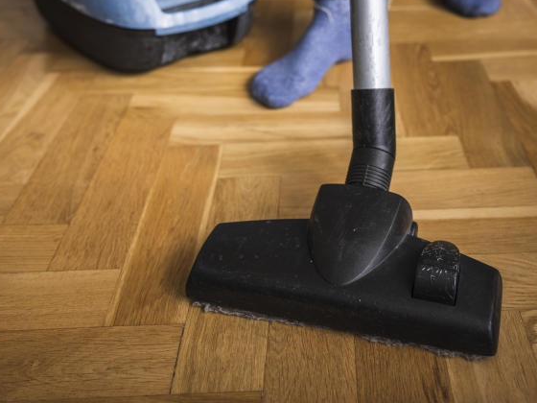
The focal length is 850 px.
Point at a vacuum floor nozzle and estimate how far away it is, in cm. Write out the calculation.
Location: (361, 304)
Opposite edges: (195, 264), (500, 313)
Size in pixels = √((500 - 195)² + (313 - 264)²) = 309 px
Actual size ≈ 27.2 cm
Distance from the camera = focal length · actual size / size in pixels = 850 · 27.2 / 309 = 74.8 cm
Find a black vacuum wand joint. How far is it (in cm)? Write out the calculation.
Location: (372, 138)
Opposite edges: (370, 187), (374, 89)
Size in pixels = √((374 - 370)² + (187 - 89)²) = 98 px
Actual size ≈ 9.6 cm
Distance from the camera = focal length · actual size / size in pixels = 850 · 9.6 / 98 = 83.3 cm
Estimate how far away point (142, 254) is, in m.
0.857
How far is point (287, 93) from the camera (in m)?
1.081
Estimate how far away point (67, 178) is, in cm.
95.8
